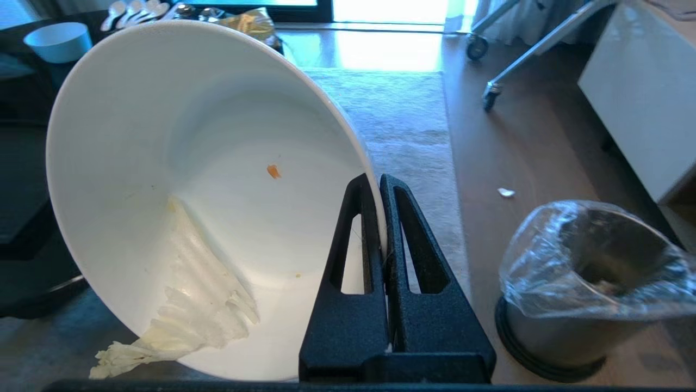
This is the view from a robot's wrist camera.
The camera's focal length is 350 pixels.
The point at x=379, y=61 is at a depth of 161.4 centimeters.
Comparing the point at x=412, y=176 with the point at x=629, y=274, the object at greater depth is the point at x=412, y=176.
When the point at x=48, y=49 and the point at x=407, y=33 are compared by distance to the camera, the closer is the point at x=48, y=49.
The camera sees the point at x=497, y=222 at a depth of 100.5 centimeters.
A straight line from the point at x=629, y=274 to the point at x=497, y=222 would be 38.5 centimeters long.
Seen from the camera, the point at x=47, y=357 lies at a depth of 77.7 centimeters.
